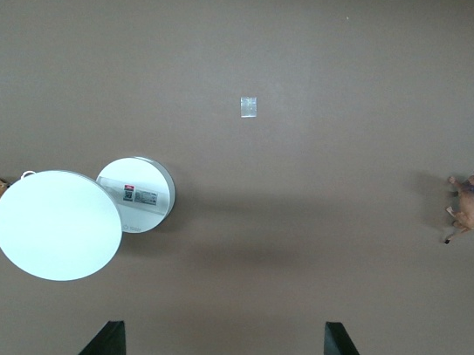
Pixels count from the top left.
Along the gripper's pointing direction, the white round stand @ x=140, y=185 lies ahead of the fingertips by 36.1cm.
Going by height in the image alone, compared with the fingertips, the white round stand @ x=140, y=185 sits higher.
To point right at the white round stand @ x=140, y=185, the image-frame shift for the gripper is up.
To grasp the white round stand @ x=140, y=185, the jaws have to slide left.
